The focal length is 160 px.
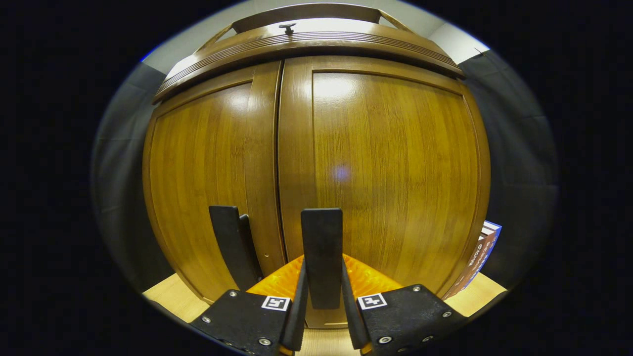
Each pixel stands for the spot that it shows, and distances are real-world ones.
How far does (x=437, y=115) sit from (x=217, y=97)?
11.43 inches

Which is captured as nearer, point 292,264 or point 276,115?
point 292,264

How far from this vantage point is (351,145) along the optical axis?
154 mm

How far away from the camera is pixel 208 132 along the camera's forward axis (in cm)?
15.7

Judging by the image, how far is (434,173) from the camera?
0.509ft

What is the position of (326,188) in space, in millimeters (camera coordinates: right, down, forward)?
(9, 8, 162)

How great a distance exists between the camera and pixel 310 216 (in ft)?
0.397

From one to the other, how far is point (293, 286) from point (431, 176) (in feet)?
0.635

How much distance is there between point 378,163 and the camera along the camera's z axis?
0.157 metres

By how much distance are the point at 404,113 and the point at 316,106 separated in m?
0.103

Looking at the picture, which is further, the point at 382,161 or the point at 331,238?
the point at 382,161

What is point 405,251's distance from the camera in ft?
0.561

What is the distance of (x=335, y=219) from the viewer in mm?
121

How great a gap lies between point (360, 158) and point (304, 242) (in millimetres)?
105

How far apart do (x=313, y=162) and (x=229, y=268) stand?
0.161m

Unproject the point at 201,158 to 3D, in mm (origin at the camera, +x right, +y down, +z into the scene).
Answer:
(-150, -33, 161)

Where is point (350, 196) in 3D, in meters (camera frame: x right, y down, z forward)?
(0.034, 0.018, 0.163)

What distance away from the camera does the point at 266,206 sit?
0.496 ft

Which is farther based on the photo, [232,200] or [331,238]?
[232,200]

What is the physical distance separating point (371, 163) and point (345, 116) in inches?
2.47

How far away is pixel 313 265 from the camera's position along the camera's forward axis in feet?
0.386
